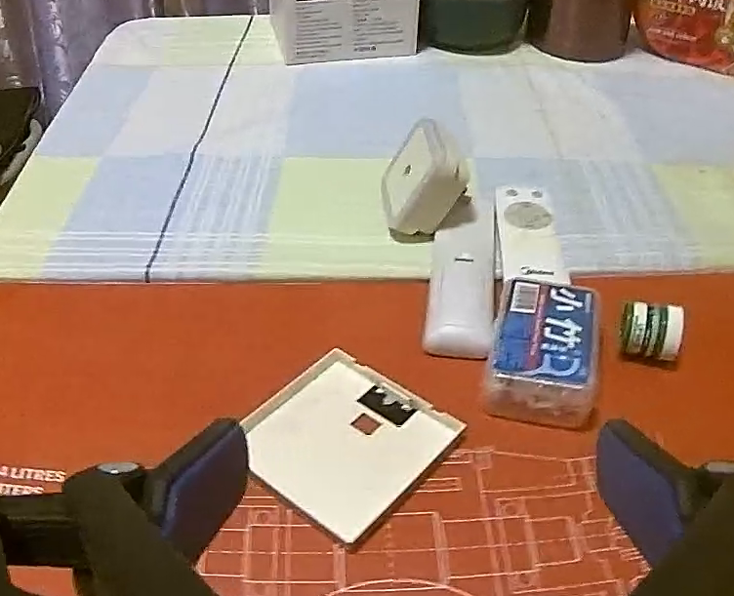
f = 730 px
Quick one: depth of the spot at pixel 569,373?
roughly 13.9 inches

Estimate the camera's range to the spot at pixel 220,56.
roughly 27.4 inches

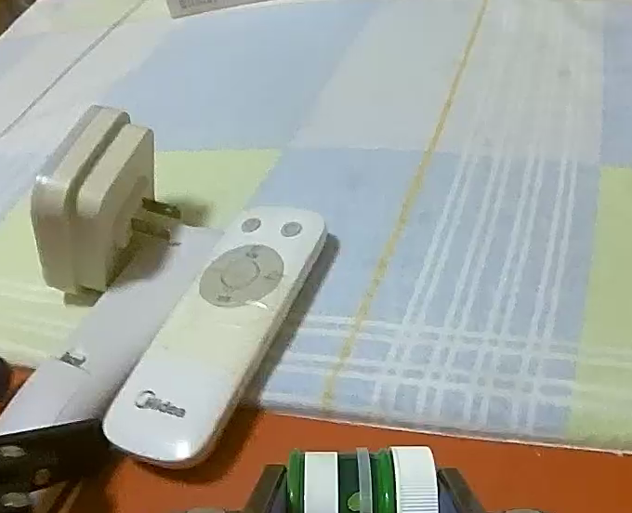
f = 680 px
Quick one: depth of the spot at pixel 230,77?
roughly 15.9 inches

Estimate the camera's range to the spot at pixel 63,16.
roughly 22.7 inches

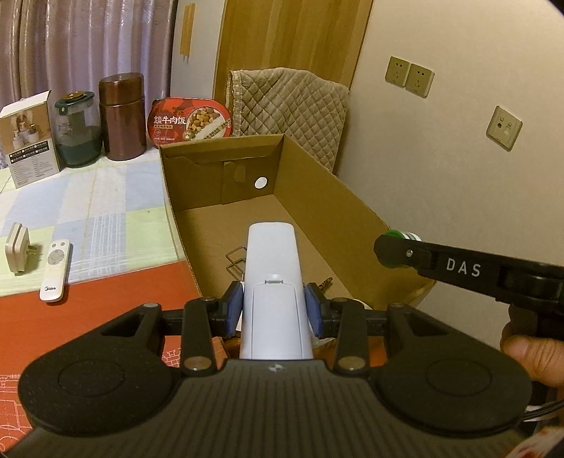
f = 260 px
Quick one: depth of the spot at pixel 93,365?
roughly 1.9 inches

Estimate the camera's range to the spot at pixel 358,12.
roughly 25.2 inches

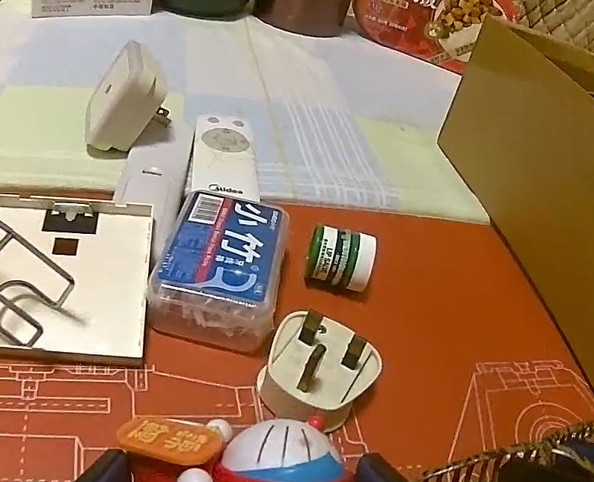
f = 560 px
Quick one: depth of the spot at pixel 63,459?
roughly 7.5 inches

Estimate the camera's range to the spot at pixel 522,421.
roughly 10.6 inches

